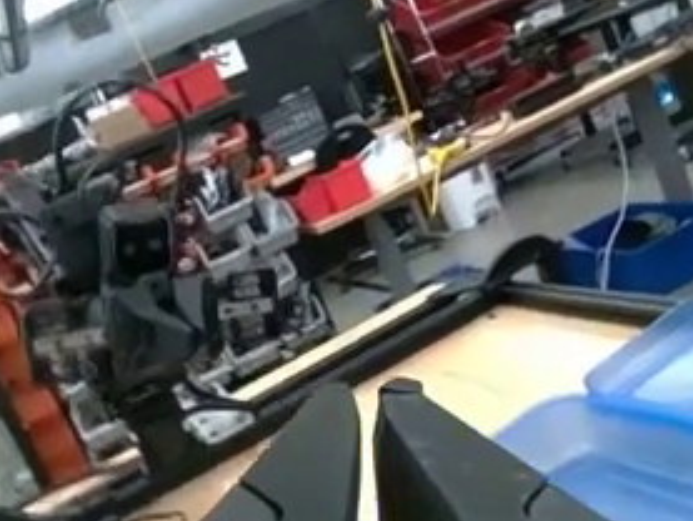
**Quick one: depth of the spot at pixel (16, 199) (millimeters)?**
735 millimeters

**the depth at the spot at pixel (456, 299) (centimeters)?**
86.0 centimeters

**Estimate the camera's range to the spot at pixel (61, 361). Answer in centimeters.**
53.1 centimeters

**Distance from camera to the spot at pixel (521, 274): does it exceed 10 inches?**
Yes

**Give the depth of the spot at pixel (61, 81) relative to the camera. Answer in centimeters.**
459.2 centimeters

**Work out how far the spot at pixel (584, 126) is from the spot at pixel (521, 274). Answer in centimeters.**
422.7 centimeters

